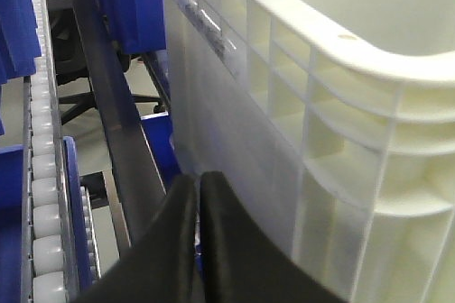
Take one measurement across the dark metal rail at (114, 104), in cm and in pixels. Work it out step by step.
Physical size ≈ 3.8 cm
Endpoints: (98, 109), (132, 100)
Size in pixels = sqrt((132 - 98)^2 + (109 - 100)^2) = 35 px
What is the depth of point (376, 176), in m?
0.138
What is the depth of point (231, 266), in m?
0.075
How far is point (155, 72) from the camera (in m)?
0.612
